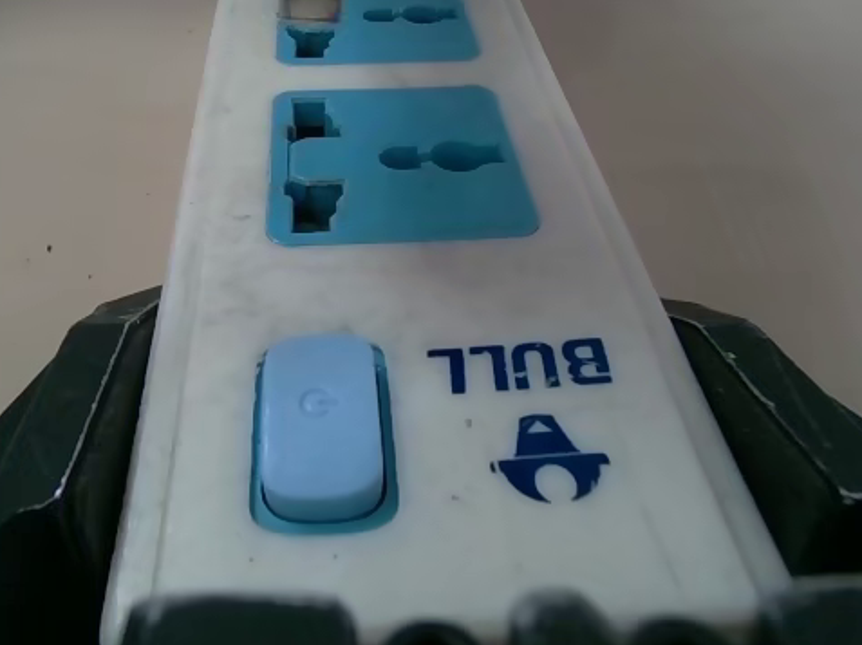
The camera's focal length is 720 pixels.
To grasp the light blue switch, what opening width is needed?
around 1.1 cm
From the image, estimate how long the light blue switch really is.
around 1.7 cm
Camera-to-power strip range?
around 7.7 cm
